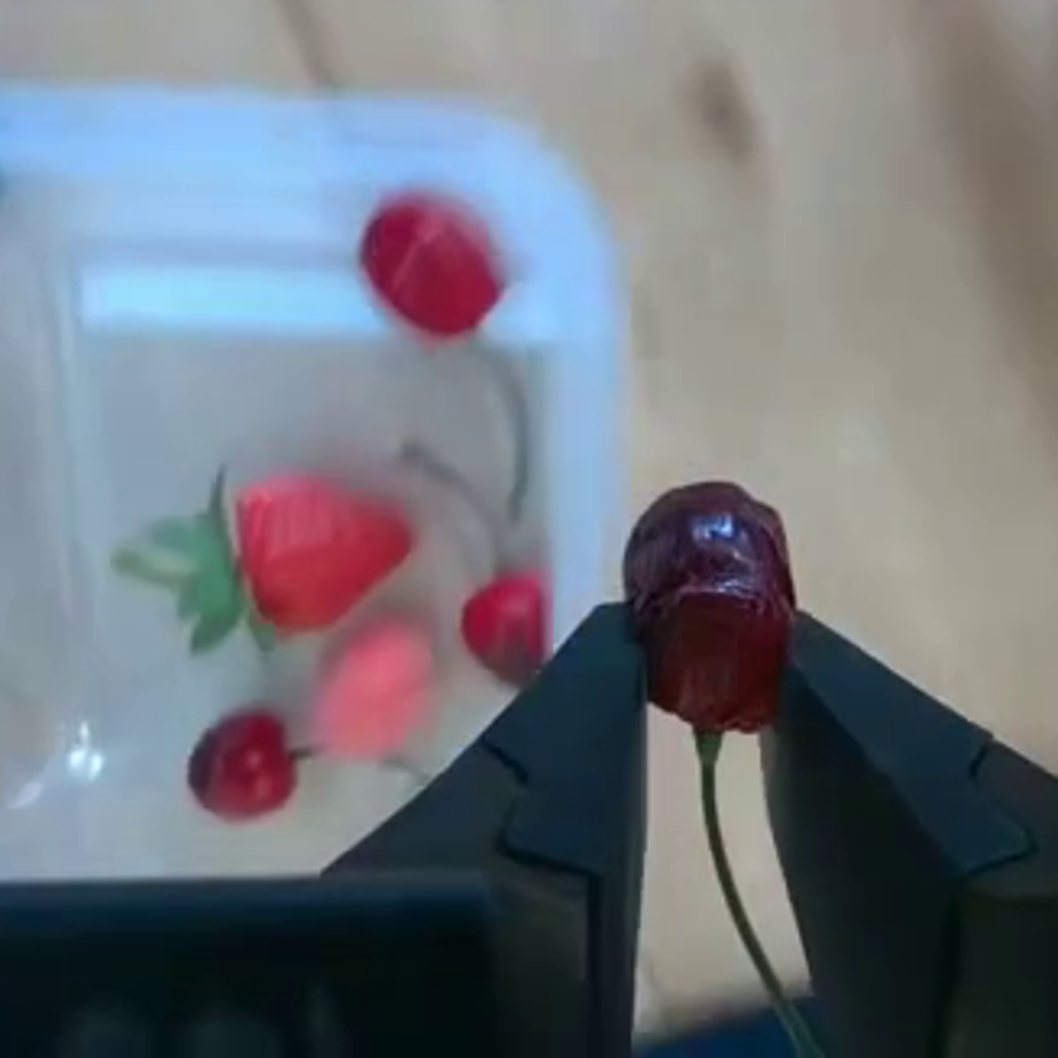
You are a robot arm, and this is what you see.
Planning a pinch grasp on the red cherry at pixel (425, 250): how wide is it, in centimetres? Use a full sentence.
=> Width-wise, the red cherry at pixel (425, 250) comes in at 2.8 centimetres.
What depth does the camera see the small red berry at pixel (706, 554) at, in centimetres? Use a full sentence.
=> In this image, the depth of the small red berry at pixel (706, 554) is roughly 10.1 centimetres.
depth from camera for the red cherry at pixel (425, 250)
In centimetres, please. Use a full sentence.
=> Relative to the camera, the red cherry at pixel (425, 250) sits at a depth of 18.9 centimetres.
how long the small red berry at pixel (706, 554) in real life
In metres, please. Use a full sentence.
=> Based on the photo, the length of the small red berry at pixel (706, 554) is estimated at 0.025 metres.
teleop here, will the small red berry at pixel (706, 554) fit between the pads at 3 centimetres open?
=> Yes.
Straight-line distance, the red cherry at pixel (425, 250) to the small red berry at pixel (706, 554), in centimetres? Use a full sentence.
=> The distance of the red cherry at pixel (425, 250) from the small red berry at pixel (706, 554) is about 10.9 centimetres.
